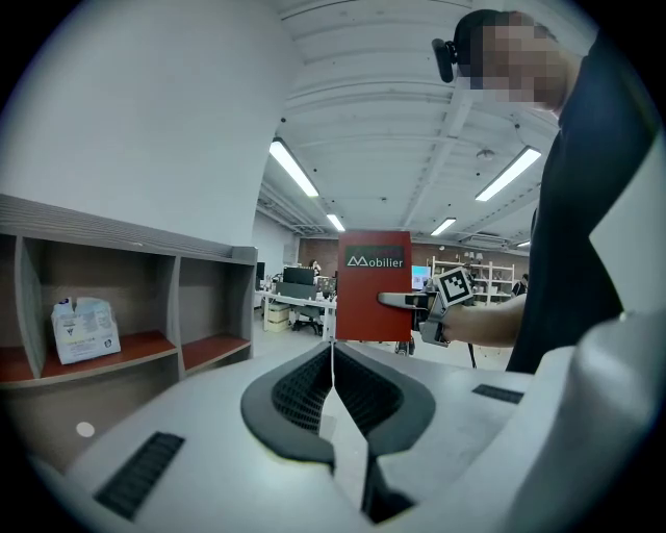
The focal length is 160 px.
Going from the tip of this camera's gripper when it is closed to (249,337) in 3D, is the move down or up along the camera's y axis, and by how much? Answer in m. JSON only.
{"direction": "down", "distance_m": 0.195}

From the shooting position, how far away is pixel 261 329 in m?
2.98

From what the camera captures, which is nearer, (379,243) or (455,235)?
(379,243)

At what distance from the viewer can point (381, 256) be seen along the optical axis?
1.129 feet

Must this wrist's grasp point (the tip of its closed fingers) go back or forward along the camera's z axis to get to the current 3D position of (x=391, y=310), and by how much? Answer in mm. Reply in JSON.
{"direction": "forward", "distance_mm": 212}

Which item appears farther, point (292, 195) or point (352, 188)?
point (292, 195)

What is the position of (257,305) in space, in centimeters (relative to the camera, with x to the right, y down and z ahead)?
(-212.1, 107.8, 404.5)

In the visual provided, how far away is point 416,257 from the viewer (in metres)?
4.19

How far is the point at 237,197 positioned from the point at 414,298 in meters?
0.67

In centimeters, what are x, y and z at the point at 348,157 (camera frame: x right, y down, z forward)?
(19.5, -153.9, 195.7)

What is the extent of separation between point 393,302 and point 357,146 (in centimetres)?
214.6

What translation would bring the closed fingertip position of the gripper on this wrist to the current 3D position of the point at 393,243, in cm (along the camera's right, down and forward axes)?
(12.8, -10.7, 23.4)

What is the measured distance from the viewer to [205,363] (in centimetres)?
29.9

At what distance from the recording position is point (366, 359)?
0.268 feet

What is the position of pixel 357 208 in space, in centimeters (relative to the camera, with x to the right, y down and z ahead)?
(56.4, -140.9, 366.9)

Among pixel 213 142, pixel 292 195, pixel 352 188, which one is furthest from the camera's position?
pixel 292 195

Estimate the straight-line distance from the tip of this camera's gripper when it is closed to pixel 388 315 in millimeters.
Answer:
246

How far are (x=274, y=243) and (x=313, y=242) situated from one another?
1.21 meters

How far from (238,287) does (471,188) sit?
344.9 centimetres

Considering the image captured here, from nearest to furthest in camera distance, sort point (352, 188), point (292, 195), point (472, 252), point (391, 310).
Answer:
point (391, 310)
point (352, 188)
point (292, 195)
point (472, 252)

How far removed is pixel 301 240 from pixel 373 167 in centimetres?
332.7

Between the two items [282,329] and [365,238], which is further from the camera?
[282,329]

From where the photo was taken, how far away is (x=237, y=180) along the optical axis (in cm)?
50.8

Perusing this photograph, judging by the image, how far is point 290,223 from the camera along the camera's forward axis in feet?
14.76

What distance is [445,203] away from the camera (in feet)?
9.02

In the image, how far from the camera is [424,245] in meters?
4.17

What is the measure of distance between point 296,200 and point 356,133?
2.23 meters
